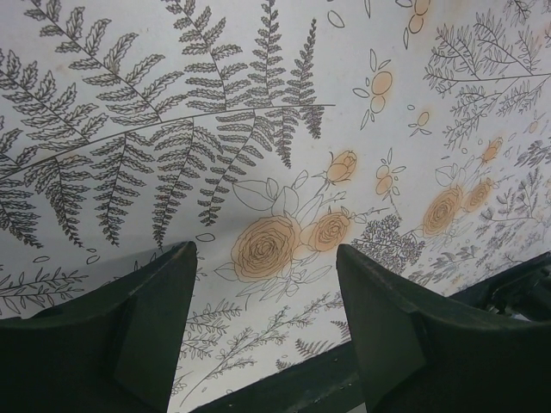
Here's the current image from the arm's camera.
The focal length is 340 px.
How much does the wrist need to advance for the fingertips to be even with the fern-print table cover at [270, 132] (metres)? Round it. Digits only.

0.03

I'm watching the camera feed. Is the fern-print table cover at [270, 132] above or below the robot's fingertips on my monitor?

above

